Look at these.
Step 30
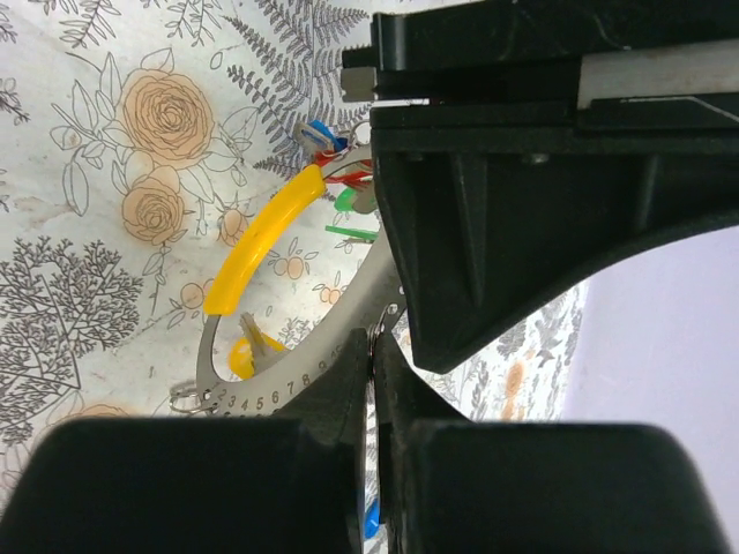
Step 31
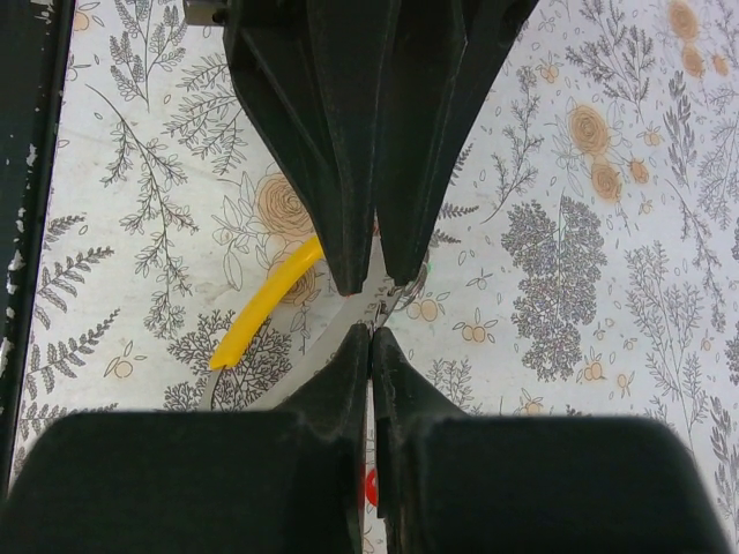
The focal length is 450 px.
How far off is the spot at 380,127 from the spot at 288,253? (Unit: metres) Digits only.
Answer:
0.141
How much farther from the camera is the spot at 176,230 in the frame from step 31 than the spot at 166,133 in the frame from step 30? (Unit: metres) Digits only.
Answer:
0.030
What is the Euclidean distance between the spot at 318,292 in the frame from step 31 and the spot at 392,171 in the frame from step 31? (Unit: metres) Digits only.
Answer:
0.120
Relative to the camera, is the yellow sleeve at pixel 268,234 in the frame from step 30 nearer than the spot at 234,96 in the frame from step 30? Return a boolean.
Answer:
true
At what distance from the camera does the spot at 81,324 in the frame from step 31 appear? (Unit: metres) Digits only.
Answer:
0.202
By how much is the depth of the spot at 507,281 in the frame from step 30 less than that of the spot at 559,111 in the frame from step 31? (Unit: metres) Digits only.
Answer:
0.212
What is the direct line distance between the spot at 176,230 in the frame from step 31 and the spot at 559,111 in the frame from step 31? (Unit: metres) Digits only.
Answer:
0.276
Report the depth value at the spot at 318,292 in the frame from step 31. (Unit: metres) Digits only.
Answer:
0.244
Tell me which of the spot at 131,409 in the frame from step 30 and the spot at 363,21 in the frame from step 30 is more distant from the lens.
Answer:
spot at 363,21 in the frame from step 30
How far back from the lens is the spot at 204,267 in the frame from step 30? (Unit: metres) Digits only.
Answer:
0.216
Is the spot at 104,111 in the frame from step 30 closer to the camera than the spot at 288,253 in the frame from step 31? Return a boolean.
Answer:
true
